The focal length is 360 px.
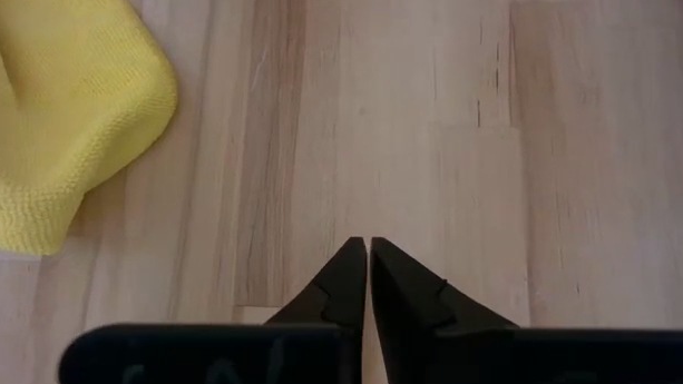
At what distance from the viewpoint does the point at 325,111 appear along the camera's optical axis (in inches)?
7.25

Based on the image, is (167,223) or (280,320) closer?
(280,320)

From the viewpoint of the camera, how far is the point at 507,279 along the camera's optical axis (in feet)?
0.56

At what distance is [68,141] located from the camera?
0.14 metres

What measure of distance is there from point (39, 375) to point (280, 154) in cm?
14.7

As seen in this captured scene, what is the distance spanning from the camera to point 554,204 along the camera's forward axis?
0.588ft

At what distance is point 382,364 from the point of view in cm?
16.4

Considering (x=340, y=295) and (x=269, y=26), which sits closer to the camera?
(x=340, y=295)

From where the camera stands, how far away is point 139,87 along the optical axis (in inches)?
6.32

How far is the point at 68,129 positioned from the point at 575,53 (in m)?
0.25

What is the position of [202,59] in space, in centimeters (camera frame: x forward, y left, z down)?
(18.7, 7.2, -6.9)

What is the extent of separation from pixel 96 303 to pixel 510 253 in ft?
0.65

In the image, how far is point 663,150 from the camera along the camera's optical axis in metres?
0.19

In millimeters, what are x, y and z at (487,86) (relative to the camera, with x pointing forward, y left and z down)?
(189, -76, -55)

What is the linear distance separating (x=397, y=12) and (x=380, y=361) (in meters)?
0.18

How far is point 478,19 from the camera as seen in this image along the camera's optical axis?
0.644 feet

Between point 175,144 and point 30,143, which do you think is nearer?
point 30,143

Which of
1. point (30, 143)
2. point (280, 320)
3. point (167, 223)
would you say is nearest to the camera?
point (280, 320)

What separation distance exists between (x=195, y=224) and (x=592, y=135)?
0.674 ft

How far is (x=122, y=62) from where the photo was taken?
16.6 centimetres

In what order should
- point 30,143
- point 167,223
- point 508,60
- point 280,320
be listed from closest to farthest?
point 280,320
point 30,143
point 167,223
point 508,60

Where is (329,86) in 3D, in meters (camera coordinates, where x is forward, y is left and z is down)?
(0.187, 0.006, -0.055)

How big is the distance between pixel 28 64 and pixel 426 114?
0.624 ft
